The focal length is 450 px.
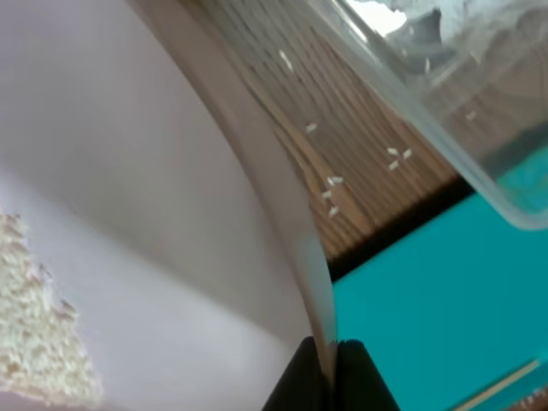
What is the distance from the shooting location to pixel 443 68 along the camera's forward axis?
211mm

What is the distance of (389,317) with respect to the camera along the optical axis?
0.334 m

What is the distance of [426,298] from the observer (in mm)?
328

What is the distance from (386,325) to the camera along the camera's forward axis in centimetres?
34.1

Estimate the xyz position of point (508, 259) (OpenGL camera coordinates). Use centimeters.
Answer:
(17.6, -4.1, -31.8)

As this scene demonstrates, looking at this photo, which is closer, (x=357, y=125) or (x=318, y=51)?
(x=318, y=51)

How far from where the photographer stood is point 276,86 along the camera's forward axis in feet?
0.706

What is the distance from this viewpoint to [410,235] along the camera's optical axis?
28.4 centimetres

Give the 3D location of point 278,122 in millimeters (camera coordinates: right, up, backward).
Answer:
(3, 42, -226)

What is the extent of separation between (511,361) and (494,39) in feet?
1.113

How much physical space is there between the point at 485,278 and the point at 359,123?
17.9 centimetres

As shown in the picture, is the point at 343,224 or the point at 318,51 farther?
the point at 343,224

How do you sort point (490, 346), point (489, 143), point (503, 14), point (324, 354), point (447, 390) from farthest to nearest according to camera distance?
point (447, 390) > point (490, 346) > point (489, 143) > point (503, 14) > point (324, 354)

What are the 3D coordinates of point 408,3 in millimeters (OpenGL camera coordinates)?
(57, 85, -182)

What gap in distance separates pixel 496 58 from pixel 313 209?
0.127 m

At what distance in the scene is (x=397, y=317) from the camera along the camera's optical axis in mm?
336

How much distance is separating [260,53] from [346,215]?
111 mm

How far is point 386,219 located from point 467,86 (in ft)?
0.307

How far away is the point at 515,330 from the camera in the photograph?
1.248 ft

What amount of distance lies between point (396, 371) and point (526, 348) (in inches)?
5.34

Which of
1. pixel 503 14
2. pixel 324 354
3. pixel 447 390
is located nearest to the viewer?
pixel 324 354

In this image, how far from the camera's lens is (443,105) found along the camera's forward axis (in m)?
0.235

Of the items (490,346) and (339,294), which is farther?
(490,346)
